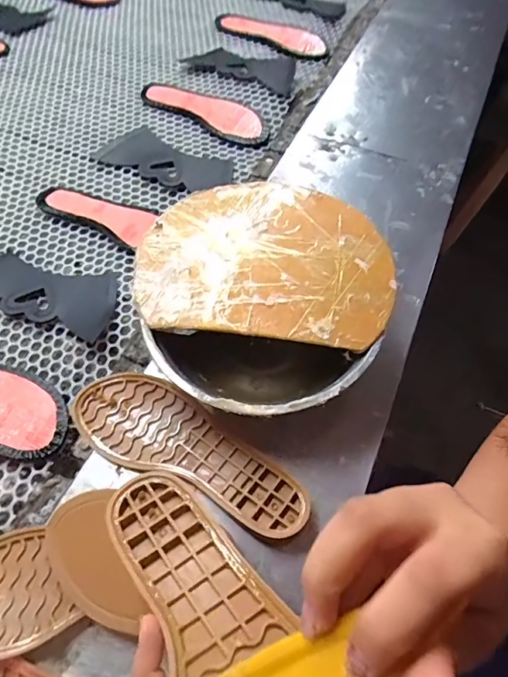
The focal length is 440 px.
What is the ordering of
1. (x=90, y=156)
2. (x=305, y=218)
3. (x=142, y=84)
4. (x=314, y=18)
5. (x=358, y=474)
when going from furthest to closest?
(x=314, y=18) > (x=142, y=84) > (x=90, y=156) > (x=305, y=218) > (x=358, y=474)

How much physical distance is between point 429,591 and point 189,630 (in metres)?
0.135

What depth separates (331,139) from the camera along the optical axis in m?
0.648

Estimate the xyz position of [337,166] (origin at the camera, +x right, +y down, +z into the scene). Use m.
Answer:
(0.117, -0.243, 0.614)

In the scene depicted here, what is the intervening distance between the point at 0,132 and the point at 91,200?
0.756ft

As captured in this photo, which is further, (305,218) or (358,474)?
(305,218)

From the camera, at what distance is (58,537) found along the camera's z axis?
13.27 inches

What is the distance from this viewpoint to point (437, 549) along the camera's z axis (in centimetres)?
16.0

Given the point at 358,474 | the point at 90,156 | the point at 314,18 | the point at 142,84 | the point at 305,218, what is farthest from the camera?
the point at 314,18

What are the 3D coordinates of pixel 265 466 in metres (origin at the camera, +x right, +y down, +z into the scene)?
(0.010, 0.111, 0.378)

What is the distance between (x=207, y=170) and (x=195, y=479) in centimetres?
44.9

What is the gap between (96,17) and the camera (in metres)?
0.876

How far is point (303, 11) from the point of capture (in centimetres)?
91.3

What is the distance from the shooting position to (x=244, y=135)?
2.197ft

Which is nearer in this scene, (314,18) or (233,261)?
(233,261)

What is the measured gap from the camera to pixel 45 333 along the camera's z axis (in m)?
0.494

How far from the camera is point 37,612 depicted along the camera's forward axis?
325 mm

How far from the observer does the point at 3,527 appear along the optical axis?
0.382m

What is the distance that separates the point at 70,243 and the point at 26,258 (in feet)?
0.183

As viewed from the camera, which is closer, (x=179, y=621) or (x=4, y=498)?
(x=179, y=621)

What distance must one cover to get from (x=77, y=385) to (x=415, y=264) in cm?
40.2

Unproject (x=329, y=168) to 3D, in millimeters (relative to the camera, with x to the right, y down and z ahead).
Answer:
(106, -239, 613)

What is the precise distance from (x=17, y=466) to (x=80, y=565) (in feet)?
0.437
